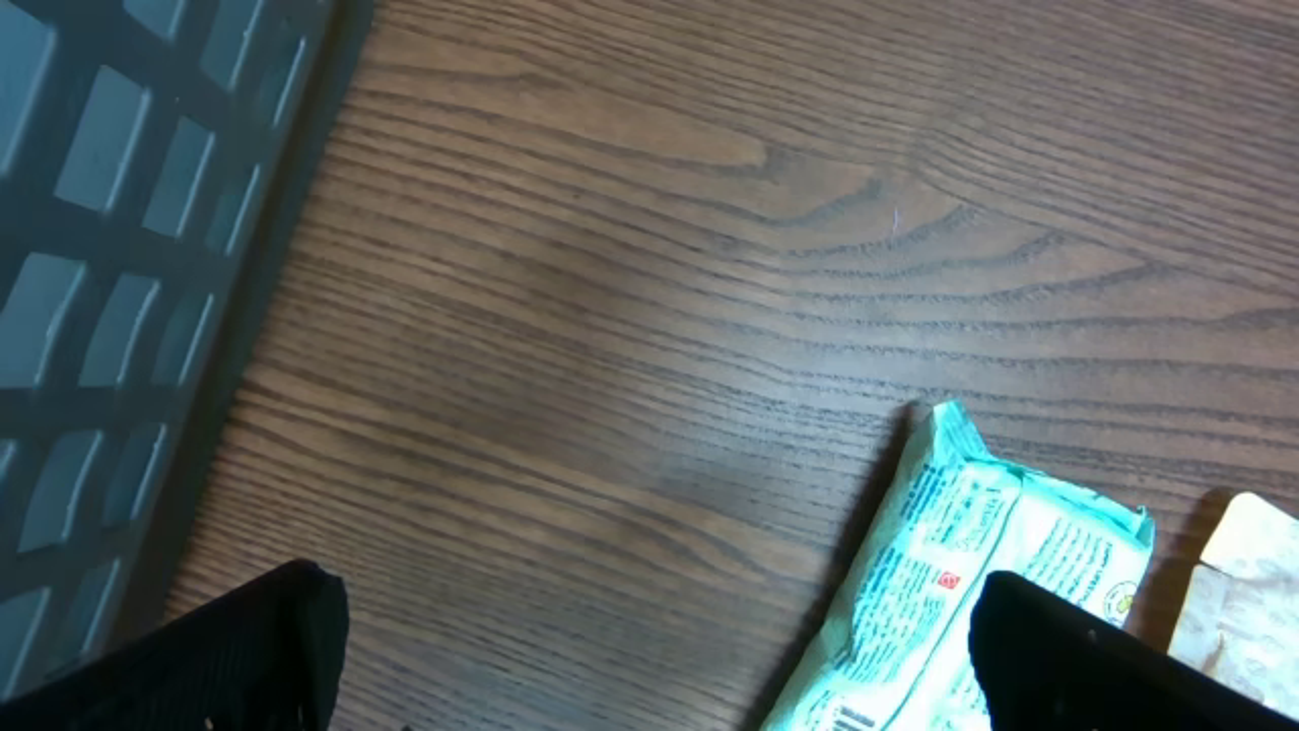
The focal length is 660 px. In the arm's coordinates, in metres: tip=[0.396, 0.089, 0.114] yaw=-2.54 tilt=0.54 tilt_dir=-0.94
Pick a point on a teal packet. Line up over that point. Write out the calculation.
Teal packet: pixel (981, 516)
Going straight down, the gripper lands at: (653, 502)
Error right in the image ≈ 0.091 m
Error up in the image ≈ 0.000 m
Image right, in the arm's axes = (cos(yaw), sin(yaw)) = (cos(-2.54), sin(-2.54)) = (-0.824, -0.566)
Image up, in the arm's axes = (-sin(yaw), cos(yaw)) = (0.566, -0.824)
Move = error right × image right + error up × image up = 0.091 × (-0.824, -0.566) + 0.000 × (0.566, -0.824) = (-0.075, -0.052) m
New position = tip + move = (0.396, 0.089) + (-0.075, -0.052) = (0.321, 0.037) m
Length of the move = √((-0.075)² + (-0.052)²) = 0.091 m
Lined up already (within 0.02 m)? 0.091 ≥ 0.02, so no
